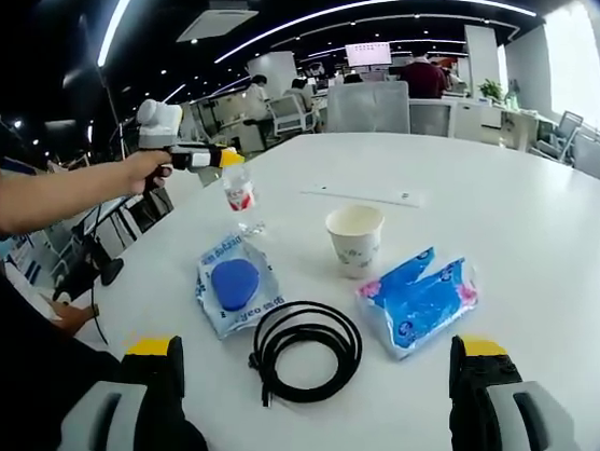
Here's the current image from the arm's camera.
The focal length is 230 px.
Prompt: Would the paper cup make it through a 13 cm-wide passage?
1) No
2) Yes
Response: 2)

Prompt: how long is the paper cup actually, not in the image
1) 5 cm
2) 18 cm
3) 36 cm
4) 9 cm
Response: 4)

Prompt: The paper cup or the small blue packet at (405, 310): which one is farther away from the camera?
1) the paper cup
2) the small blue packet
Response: 1)

